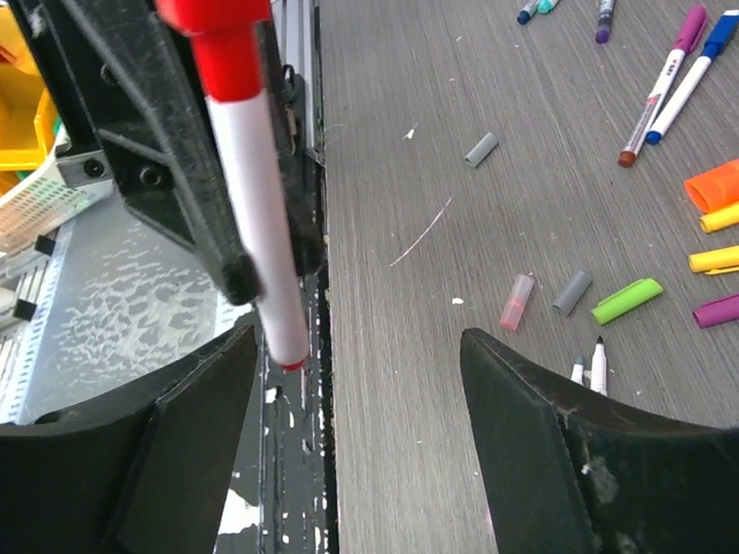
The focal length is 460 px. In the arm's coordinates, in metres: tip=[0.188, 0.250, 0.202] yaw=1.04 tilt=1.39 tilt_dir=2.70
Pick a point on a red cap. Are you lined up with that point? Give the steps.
Red cap: pixel (219, 25)
Where the gripper would land, going straight down: (356, 336)
Gap right in the picture: about 0.028 m (measured parallel to the ground, though from here the point appears left of the landing spot)
Gap up in the picture: about 0.006 m
Picture right, in the arm's axes = (cos(yaw), sin(yaw)) = (cos(1.04), sin(1.04)) = (0.506, 0.862)
Picture up, in the arm's axes = (-sin(yaw), cos(yaw)) = (-0.862, 0.506)
Move = gap right * picture right + gap up * picture up = 0.028 * (0.506, 0.862) + 0.006 * (-0.862, 0.506) = (0.009, 0.027) m
Goal = tip + move = (0.188, 0.250) + (0.009, 0.027) = (0.197, 0.277) m
Length of the move = sqrt(0.009^2 + 0.027^2) = 0.028 m
Lined up (within 0.02 m)? 0.028 >= 0.02, so no
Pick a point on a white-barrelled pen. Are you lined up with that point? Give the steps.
White-barrelled pen: pixel (598, 366)
Where the gripper would land, going straight down: (356, 336)
Gap right in the picture: about 0.075 m
Gap up in the picture: about 0.032 m (measured parallel to the ground, though from here the point appears below the landing spot)
Picture right, in the arm's axes = (cos(yaw), sin(yaw)) = (cos(1.04), sin(1.04)) = (0.506, 0.862)
Picture up, in the arm's axes = (-sin(yaw), cos(yaw)) = (-0.862, 0.506)
Move = gap right * picture right + gap up * picture up = 0.075 * (0.506, 0.862) + 0.032 * (-0.862, 0.506) = (0.010, 0.081) m
Goal = tip + move = (0.188, 0.250) + (0.010, 0.081) = (0.198, 0.331) m
Length of the move = sqrt(0.010^2 + 0.081^2) = 0.082 m
Lined up (within 0.02 m)? 0.082 >= 0.02, so no
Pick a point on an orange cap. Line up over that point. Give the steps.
Orange cap: pixel (711, 189)
Where the gripper would land, going straight down: (356, 336)
Gap right in the picture: about 0.162 m
Gap up in the picture: about 0.130 m
Picture right, in the arm's axes = (cos(yaw), sin(yaw)) = (cos(1.04), sin(1.04)) = (0.506, 0.862)
Picture up, in the arm's axes = (-sin(yaw), cos(yaw)) = (-0.862, 0.506)
Move = gap right * picture right + gap up * picture up = 0.162 * (0.506, 0.862) + 0.130 * (-0.862, 0.506) = (-0.030, 0.205) m
Goal = tip + move = (0.188, 0.250) + (-0.030, 0.205) = (0.158, 0.455) m
Length of the move = sqrt((-0.030)^2 + 0.205^2) = 0.207 m
Already lined up (within 0.02 m)? 0.207 >= 0.02, so no
